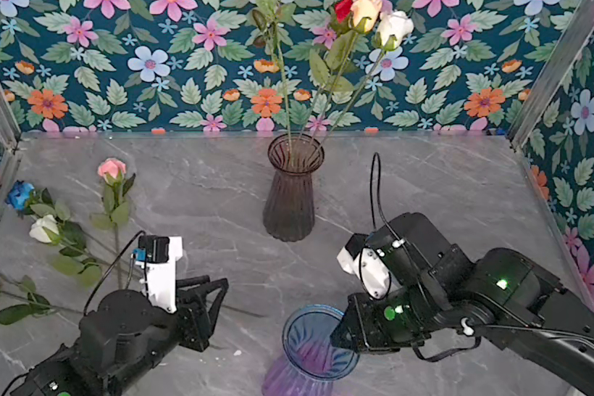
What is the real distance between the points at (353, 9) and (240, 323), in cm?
55.8
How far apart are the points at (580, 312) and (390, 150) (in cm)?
75.9
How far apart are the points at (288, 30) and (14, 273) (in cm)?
70.9
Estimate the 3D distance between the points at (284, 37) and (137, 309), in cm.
70.1
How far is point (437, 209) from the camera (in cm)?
109.9
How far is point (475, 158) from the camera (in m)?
1.191
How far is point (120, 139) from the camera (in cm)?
123.6
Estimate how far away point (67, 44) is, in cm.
107.6
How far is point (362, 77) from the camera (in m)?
1.148
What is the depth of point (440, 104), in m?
1.204
